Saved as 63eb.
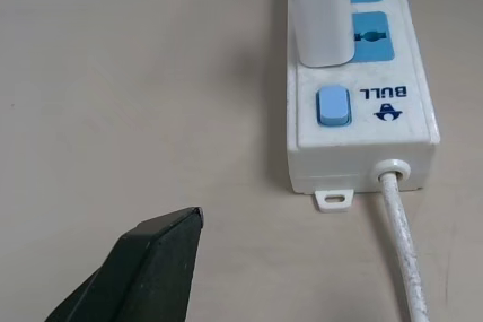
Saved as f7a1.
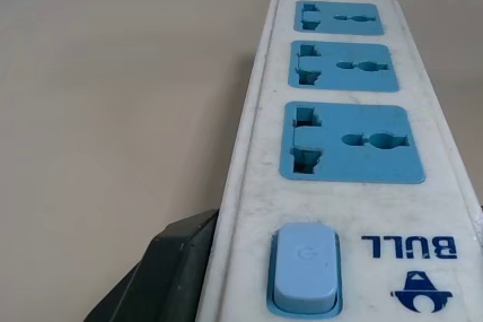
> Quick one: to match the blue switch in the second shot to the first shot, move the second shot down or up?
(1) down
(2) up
2
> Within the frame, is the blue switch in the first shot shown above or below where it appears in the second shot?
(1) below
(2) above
2
